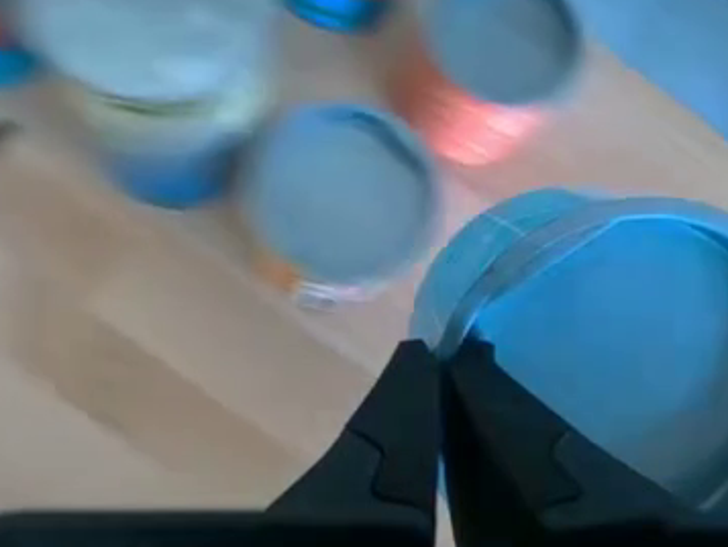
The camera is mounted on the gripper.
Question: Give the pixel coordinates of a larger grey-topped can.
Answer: 625,368

